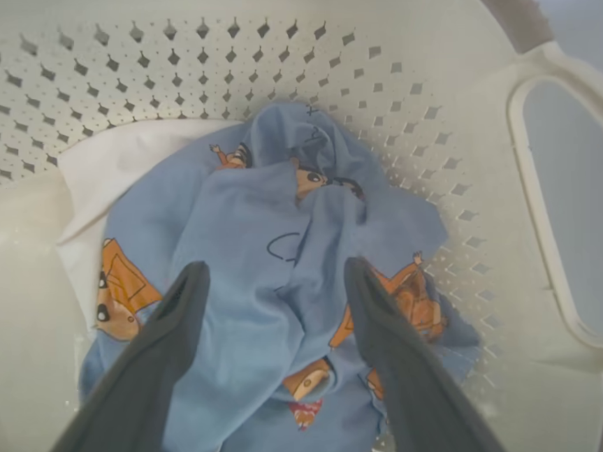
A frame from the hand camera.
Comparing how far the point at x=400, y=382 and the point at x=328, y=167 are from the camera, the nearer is the point at x=400, y=382.
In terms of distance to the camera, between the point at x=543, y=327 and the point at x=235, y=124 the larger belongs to the point at x=235, y=124.
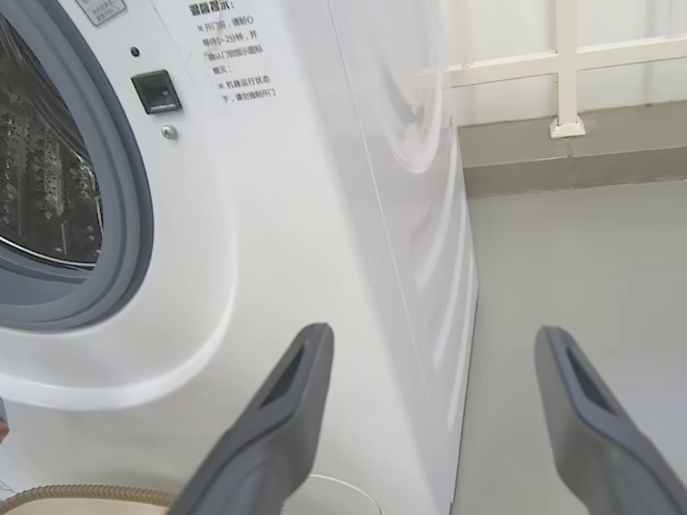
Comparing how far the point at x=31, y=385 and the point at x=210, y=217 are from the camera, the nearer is the point at x=210, y=217.
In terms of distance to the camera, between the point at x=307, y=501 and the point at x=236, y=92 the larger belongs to the point at x=307, y=501.
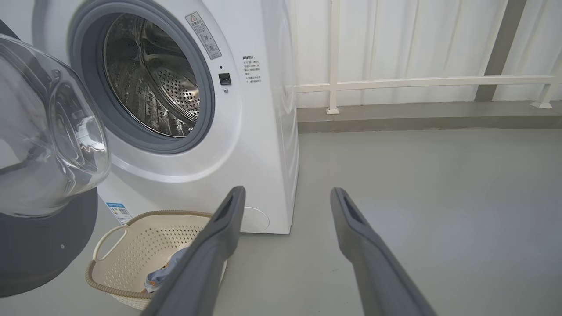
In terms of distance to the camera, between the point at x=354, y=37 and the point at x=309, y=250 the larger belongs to the point at x=354, y=37.
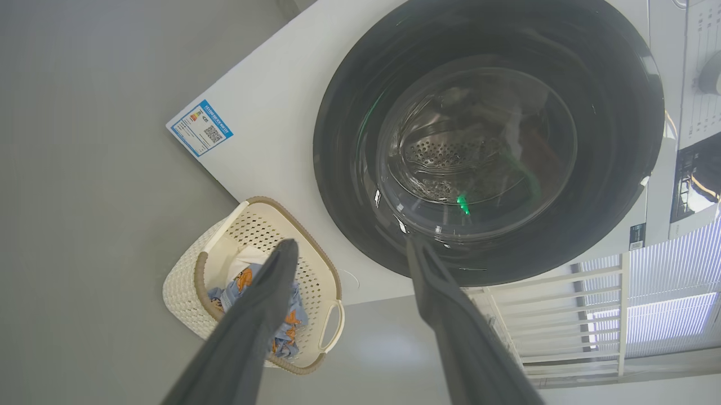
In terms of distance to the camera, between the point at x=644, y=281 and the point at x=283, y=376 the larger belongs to the point at x=644, y=281.
